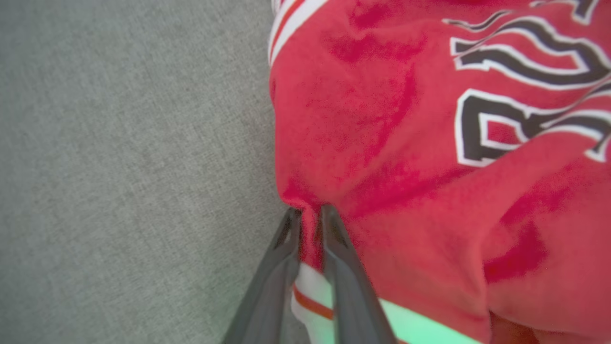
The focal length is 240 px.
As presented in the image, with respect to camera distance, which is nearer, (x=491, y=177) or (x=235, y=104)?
(x=491, y=177)

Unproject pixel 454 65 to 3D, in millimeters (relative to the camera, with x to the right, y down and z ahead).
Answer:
(61, -43, 95)

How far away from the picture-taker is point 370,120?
98 millimetres

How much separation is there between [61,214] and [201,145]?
7.1 cm

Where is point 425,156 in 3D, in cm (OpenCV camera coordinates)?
(4.8, -0.6, 9.4)

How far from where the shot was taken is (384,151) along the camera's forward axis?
0.314 feet

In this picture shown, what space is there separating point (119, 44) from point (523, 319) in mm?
208

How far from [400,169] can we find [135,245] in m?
0.118

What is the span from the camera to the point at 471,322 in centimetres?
8.8

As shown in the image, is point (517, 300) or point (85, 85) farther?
point (85, 85)

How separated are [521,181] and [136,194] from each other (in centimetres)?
15.8

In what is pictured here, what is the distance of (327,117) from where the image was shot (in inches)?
3.85

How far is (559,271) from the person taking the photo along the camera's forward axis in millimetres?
79

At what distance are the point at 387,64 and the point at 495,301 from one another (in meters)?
0.104

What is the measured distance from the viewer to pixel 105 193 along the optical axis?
10.4cm

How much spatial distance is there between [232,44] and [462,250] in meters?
0.133

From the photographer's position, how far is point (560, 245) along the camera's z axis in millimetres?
82

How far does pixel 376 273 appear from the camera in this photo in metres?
0.091

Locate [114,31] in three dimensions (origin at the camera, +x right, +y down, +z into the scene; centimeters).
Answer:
(-9.0, -6.6, 10.9)

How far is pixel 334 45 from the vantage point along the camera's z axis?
96 millimetres
